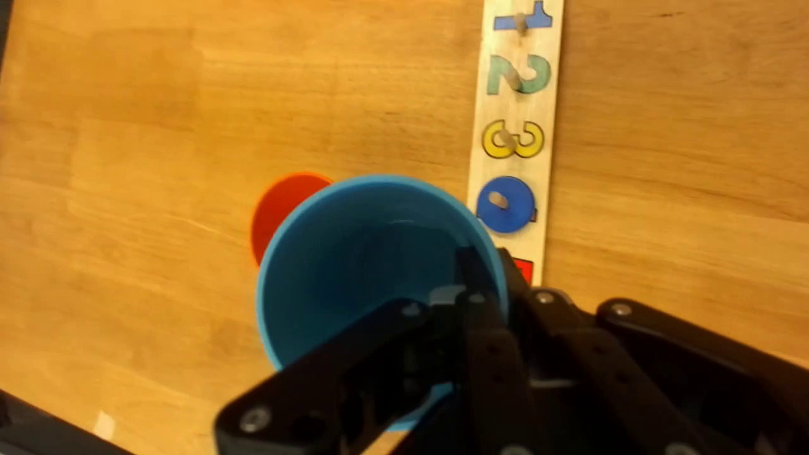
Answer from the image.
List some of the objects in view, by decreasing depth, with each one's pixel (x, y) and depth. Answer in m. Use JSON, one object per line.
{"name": "wooden number board", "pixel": [508, 188], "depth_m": 0.308}
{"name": "blue wooden disc", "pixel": [519, 212], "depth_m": 0.304}
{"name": "orange plastic cup", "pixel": [282, 196], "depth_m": 0.298}

